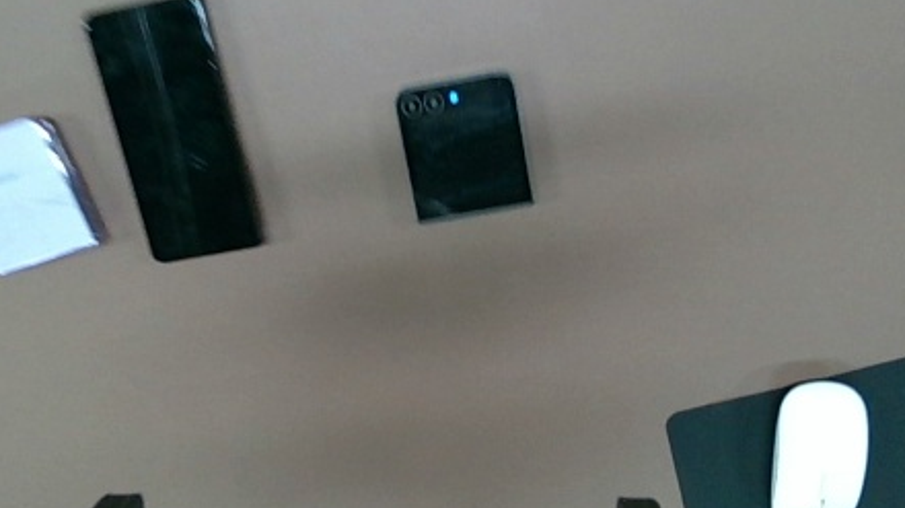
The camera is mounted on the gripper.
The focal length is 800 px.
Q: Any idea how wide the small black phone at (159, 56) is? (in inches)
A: about 2.8 in
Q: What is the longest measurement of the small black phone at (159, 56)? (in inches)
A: about 6.1 in
